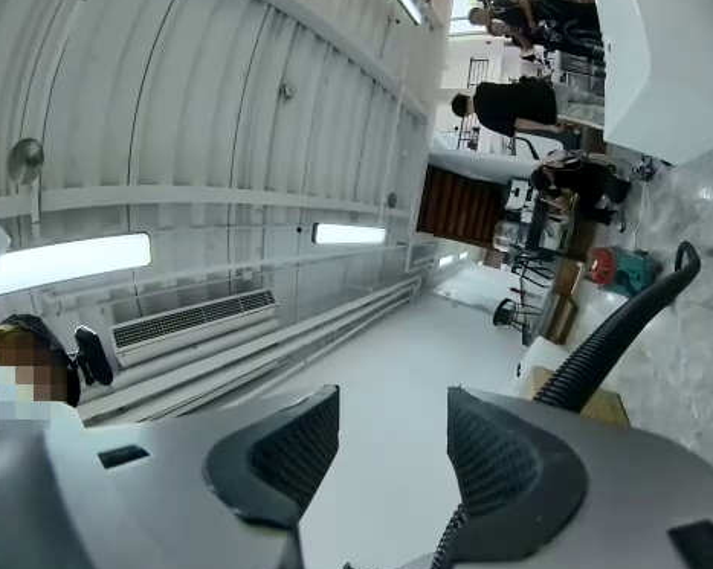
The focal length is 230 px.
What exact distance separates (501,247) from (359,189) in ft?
9.490

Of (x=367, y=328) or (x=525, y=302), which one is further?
(x=525, y=302)

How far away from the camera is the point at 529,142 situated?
256.1cm

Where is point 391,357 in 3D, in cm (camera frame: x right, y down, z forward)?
(41.2, 89.3, 271.3)

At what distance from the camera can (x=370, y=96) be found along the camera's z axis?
7.558ft

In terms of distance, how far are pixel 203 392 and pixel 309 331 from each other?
1.160 metres

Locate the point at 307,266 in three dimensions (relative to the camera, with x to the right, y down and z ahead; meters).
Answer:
(-0.531, -0.195, 2.500)

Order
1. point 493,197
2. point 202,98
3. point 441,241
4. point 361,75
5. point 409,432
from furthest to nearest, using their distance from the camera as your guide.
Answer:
point 441,241 > point 493,197 > point 361,75 > point 409,432 > point 202,98

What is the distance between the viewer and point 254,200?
1.613 meters

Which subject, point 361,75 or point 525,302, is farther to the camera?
point 525,302

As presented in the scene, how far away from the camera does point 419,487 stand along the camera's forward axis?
49.45 inches

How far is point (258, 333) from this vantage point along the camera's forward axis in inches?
76.73

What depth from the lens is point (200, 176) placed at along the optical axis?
54.61 inches

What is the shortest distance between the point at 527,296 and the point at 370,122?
579.8 cm

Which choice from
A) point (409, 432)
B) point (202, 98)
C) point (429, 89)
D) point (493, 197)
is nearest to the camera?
point (202, 98)

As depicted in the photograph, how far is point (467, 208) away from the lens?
424.2 centimetres

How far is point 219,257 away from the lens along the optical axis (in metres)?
1.690

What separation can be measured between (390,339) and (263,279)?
72.31 inches

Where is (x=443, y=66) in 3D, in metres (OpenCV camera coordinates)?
(1.294, -3.556, 2.683)

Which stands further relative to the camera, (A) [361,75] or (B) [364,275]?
(B) [364,275]

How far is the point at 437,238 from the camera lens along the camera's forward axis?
16.561 ft

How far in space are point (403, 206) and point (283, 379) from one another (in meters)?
3.034

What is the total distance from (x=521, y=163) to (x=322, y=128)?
2.783 meters
